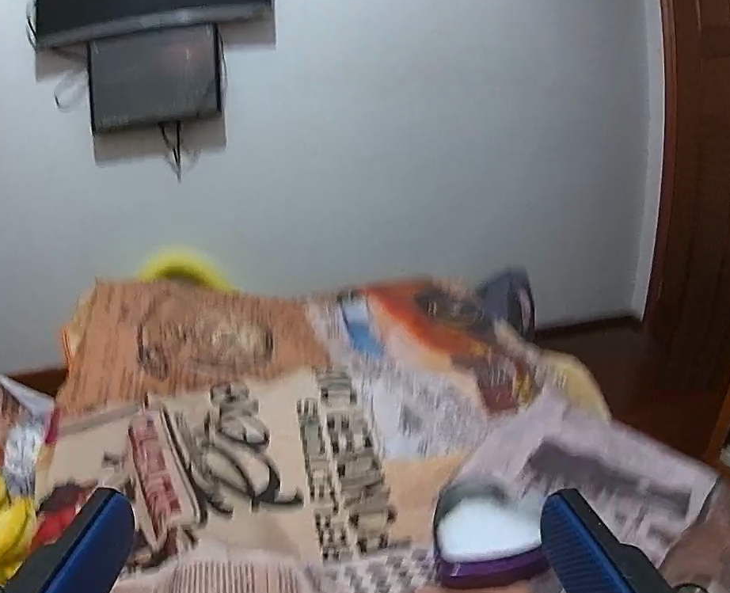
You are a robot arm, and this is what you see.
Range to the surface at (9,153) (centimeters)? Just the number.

118.7

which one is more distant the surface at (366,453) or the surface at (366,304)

surface at (366,304)

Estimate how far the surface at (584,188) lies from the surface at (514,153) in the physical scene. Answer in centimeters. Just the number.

40.6

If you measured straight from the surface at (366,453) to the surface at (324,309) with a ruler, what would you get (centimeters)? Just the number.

54.5

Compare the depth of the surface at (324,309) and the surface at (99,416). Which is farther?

surface at (324,309)

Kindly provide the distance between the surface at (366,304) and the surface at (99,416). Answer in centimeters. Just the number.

55.2

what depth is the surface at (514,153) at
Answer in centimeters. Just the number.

175.6

